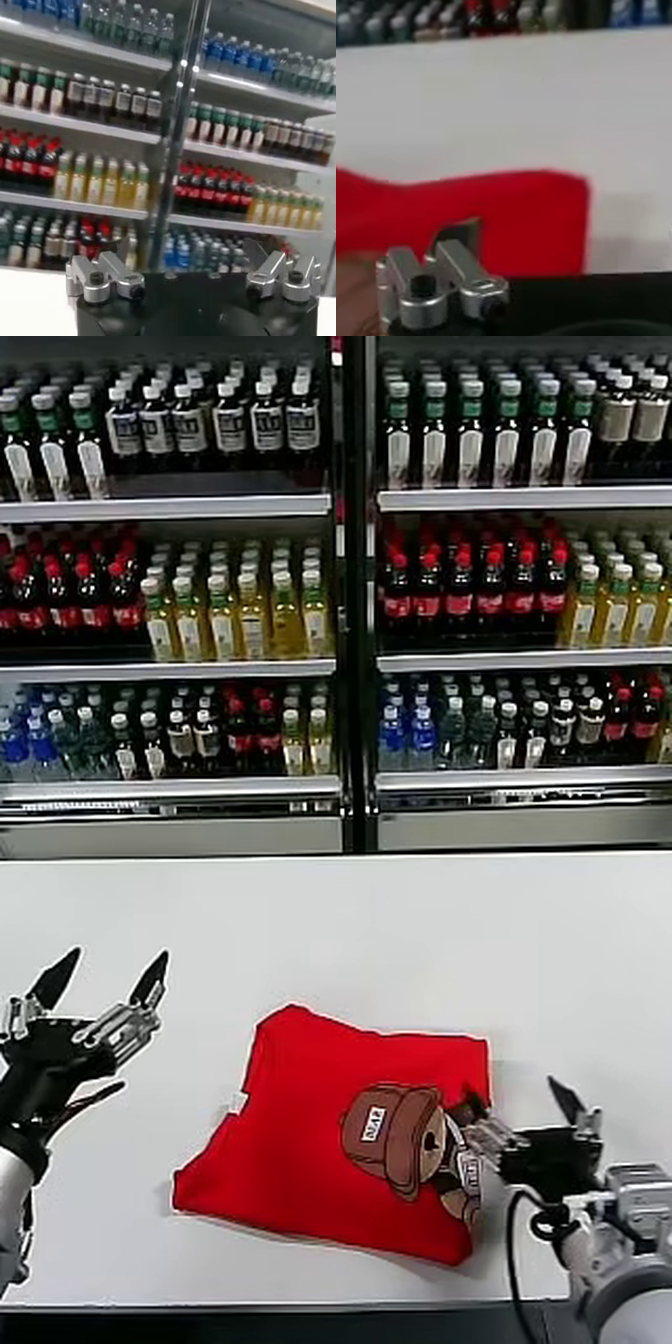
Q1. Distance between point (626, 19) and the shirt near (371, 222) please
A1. roughly 111.9cm

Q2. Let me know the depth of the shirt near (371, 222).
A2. The camera is 36.2cm from the shirt near (371, 222).

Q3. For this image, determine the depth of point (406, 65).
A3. The camera is 57.5cm from point (406, 65).

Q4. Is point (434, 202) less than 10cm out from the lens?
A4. No.

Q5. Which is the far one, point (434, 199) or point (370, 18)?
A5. I'd go with point (370, 18).

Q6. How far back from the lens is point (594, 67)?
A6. That's 50.0cm.

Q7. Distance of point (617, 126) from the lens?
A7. Estimated at 40.6cm.

